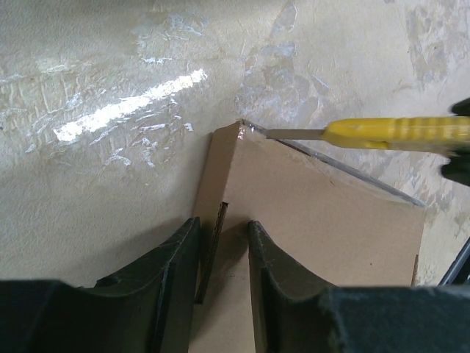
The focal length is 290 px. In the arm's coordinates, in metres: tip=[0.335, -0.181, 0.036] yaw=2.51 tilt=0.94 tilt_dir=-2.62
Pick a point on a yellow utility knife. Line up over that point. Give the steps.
Yellow utility knife: pixel (443, 135)
Going straight down, the gripper lands at: (223, 226)
Gap right in the picture: about 0.035 m
Gap up in the picture: about 0.039 m
Picture right, in the arm's axes = (cos(yaw), sin(yaw)) = (cos(2.51), sin(2.51)) = (-0.807, 0.590)
Picture up, in the arm's axes = (-sin(yaw), cos(yaw)) = (-0.590, -0.807)
Move = gap right * picture right + gap up * picture up = 0.035 * (-0.807, 0.590) + 0.039 * (-0.590, -0.807) = (-0.051, -0.011) m
New position = tip + move = (0.335, -0.181) + (-0.051, -0.011) = (0.284, -0.192) m
Length of the move = sqrt((-0.051)^2 + (-0.011)^2) = 0.052 m
Lined up before the move (within 0.02 m)? 0.052 >= 0.02, so no
